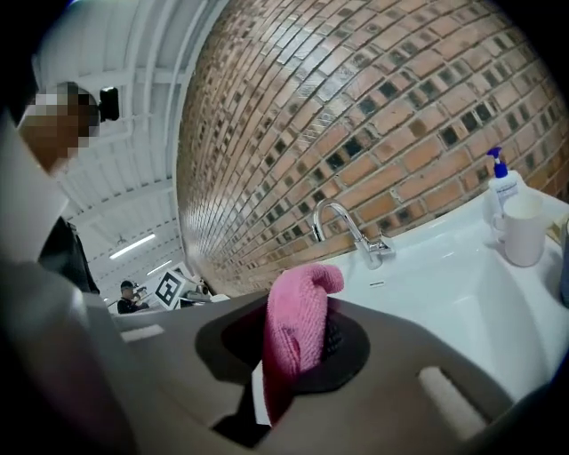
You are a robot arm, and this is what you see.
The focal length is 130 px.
The extra depth of pixel (288, 110) over pixel (375, 155) is 7.7 cm.
Along the camera's viewing axis, pixel (236, 231) is 90.0 cm out.
Measured from the camera, pixel (178, 266) is 410.3 cm away.
Pixel (171, 205) is at a depth of 243.4 cm.
The camera depth at pixel (182, 254) is 420.5 cm.
The photo places pixel (323, 171) at a depth of 39.8 cm.
As the crow flies, pixel (178, 266) to pixel (323, 171) is 582.0 cm.
